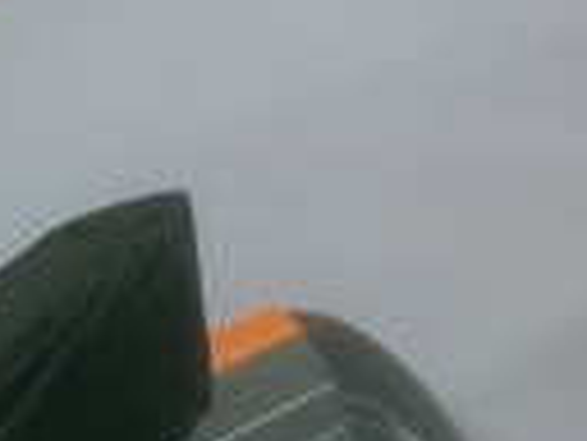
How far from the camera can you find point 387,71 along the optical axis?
1.090 ft

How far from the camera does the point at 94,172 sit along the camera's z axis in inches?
11.84

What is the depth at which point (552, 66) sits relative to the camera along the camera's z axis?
1.084 ft

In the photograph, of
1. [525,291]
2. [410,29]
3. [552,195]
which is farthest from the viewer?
[410,29]

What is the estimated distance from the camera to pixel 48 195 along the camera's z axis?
29.5 cm

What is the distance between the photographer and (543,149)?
29.8 centimetres

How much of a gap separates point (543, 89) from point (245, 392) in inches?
5.99

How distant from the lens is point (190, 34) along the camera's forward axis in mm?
353

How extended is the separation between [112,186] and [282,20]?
9.8cm

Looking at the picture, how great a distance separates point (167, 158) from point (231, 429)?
0.339 ft

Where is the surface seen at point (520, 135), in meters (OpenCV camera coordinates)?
(0.070, -0.026, 0.304)

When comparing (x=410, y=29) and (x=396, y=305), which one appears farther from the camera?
(x=410, y=29)

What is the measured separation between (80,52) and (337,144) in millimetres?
95

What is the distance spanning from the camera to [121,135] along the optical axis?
31.3 cm

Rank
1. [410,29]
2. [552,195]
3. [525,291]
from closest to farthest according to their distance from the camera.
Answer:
1. [525,291]
2. [552,195]
3. [410,29]

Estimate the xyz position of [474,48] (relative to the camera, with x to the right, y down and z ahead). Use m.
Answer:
(0.063, -0.060, 0.342)

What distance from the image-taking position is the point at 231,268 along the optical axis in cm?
26.9

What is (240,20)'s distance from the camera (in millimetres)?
359

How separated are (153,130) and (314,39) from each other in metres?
0.07

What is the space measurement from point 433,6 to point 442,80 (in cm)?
4.7

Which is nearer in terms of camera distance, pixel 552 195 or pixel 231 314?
pixel 231 314

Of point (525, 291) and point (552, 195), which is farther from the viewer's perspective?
point (552, 195)

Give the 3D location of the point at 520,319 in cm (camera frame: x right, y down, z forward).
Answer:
(5.7, 2.5, 24.8)
